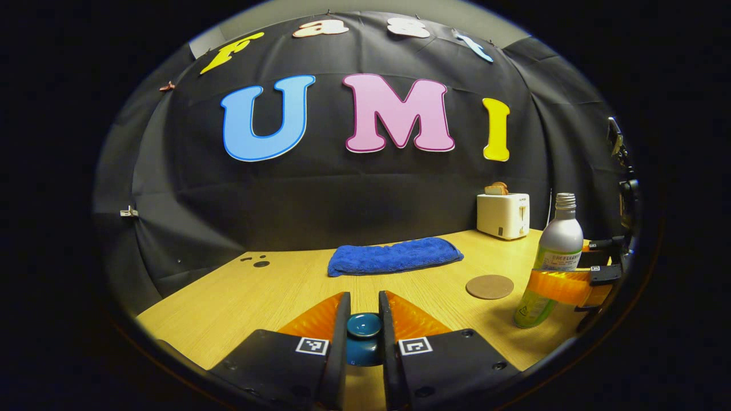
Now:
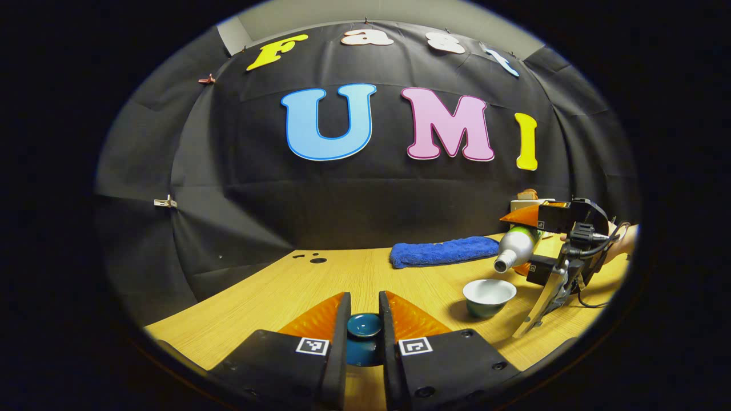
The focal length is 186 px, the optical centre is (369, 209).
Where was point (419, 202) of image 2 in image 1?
[363, 200]
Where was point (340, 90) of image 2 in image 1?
[277, 85]
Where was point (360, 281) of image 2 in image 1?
[290, 288]
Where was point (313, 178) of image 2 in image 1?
[250, 180]
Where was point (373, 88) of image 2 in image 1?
[312, 78]
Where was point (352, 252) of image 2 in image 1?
[297, 254]
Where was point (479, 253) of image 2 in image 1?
[427, 261]
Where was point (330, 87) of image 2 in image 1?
[268, 83]
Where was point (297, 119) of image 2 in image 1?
[233, 120]
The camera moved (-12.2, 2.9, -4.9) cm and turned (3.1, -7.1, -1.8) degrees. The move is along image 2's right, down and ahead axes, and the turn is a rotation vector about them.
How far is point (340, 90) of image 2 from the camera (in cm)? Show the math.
Same point in image 1: (277, 85)
Lens distortion: too large to triangulate
Depth: about 50.3 cm
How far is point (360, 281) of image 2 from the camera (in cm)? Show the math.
Same point in image 1: (290, 288)
Lens distortion: too large to triangulate
Depth: about 39.7 cm
